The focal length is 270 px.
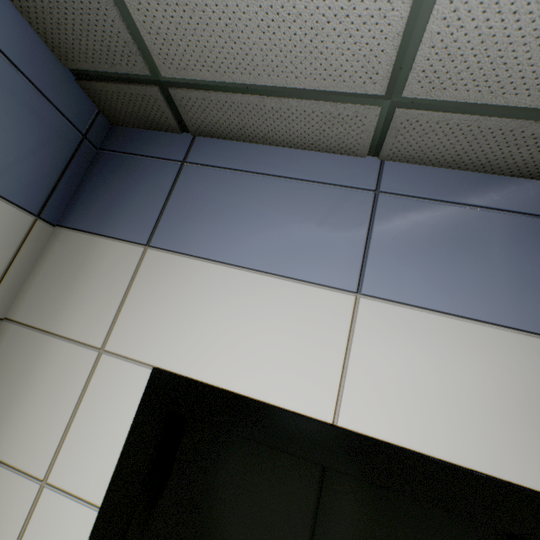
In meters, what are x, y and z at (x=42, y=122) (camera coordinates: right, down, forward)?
(-1.06, -0.68, 1.25)

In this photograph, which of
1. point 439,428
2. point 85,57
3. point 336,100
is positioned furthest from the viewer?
point 85,57

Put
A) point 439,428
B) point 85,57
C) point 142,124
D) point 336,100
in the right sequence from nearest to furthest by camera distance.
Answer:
point 439,428
point 336,100
point 85,57
point 142,124

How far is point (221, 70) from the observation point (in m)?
1.09

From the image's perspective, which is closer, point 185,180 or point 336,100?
point 336,100

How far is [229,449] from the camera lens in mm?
1082

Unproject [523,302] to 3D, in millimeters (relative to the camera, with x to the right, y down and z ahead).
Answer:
(962, 123, 1024)

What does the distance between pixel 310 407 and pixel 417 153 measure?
1172mm

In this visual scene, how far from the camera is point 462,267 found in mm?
1094

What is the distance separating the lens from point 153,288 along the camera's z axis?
1.23 meters

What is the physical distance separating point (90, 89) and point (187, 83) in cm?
58

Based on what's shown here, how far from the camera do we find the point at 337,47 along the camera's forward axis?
90cm

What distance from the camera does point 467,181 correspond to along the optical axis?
1.21 m

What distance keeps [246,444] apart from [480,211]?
138cm

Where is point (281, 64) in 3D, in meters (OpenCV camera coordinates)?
(0.04, -0.76, 1.00)

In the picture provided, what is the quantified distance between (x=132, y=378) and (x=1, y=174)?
103cm

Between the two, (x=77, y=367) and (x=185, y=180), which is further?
(x=185, y=180)

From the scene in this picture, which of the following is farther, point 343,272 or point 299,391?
point 343,272

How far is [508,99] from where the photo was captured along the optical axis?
907mm

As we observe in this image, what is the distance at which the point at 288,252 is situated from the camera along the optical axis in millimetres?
1207

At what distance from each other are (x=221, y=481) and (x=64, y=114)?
1819 millimetres

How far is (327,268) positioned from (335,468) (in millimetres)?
719

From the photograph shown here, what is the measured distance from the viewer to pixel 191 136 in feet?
4.92
